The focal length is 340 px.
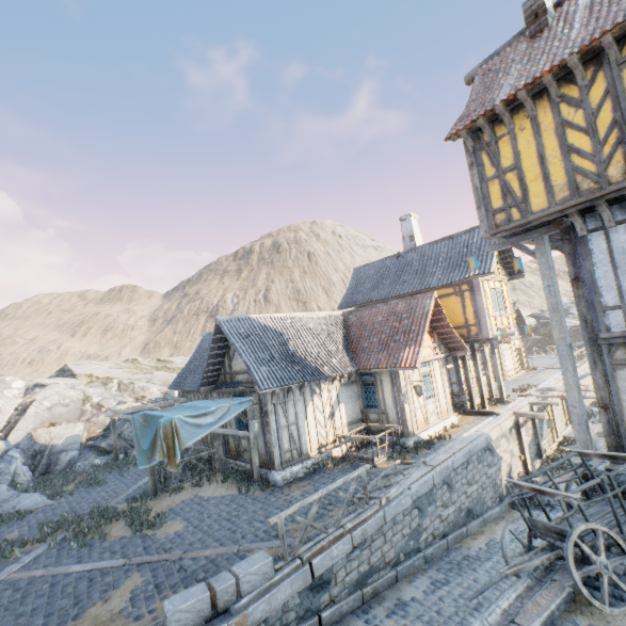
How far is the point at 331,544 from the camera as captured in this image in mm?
8064

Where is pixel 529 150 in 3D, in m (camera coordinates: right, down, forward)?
(5.23, -3.92, 8.34)

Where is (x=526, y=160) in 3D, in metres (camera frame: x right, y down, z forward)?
(5.20, -3.71, 8.41)

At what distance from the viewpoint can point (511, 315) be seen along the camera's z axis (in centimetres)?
1956

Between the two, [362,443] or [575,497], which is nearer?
[575,497]

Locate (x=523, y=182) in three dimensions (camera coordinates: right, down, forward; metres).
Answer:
(5.16, -3.19, 8.47)

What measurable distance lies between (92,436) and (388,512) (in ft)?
62.2

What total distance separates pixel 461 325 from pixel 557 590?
13308 millimetres

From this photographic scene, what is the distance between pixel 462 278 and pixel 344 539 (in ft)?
44.1

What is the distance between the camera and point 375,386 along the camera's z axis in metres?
15.3

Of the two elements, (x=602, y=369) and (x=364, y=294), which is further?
(x=364, y=294)

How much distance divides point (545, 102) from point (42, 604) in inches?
626

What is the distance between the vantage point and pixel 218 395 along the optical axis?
15337mm

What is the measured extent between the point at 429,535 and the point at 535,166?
430 inches

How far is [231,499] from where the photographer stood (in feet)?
37.5

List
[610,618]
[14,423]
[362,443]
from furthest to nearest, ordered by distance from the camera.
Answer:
1. [14,423]
2. [362,443]
3. [610,618]

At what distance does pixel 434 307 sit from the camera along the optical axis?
1585 centimetres

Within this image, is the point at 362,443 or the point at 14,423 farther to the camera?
the point at 14,423

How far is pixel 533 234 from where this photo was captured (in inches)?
357

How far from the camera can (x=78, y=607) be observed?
23.1ft

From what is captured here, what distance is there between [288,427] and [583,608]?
363 inches

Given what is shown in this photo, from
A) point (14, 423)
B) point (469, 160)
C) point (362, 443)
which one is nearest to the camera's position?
point (469, 160)

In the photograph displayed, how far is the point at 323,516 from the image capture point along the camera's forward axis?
945 centimetres
